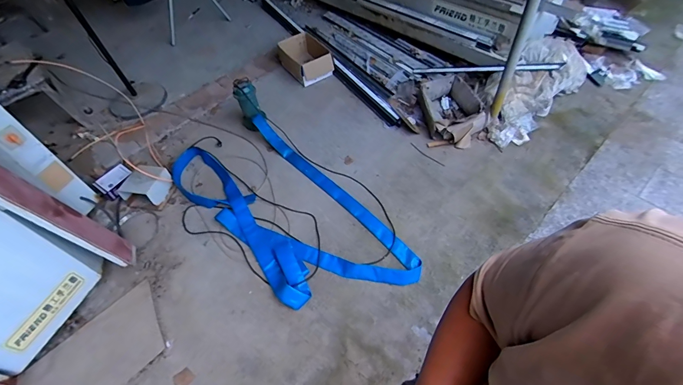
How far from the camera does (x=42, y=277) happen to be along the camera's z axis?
4.538ft

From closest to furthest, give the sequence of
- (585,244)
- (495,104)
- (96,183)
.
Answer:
1. (585,244)
2. (96,183)
3. (495,104)

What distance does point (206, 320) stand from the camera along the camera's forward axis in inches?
61.59

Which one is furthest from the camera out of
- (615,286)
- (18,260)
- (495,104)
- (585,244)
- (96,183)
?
(495,104)

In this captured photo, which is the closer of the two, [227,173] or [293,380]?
[293,380]

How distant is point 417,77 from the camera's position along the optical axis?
8.699ft

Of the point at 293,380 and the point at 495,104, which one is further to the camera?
the point at 495,104

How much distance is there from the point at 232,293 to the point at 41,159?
1.002m

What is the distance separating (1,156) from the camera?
51.82 inches

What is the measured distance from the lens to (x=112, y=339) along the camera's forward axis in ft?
4.918

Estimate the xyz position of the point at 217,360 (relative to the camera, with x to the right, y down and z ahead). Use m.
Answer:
(-0.528, 0.713, 1.446)

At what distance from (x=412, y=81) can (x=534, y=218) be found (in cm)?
132.3

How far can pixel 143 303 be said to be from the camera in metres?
1.611

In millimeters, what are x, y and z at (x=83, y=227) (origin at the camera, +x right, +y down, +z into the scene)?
(-1059, 144, 1394)

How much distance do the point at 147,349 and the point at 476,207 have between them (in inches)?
69.37

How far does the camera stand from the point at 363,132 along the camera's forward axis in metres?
2.338

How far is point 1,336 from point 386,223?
5.482ft

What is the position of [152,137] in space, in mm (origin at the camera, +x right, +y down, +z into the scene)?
(-1293, -379, 2320)

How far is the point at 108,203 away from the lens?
1.992 metres

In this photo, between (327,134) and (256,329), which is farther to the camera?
(327,134)

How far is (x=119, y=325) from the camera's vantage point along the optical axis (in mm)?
1541

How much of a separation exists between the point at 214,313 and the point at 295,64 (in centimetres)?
186.4

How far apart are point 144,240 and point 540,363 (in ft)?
6.466
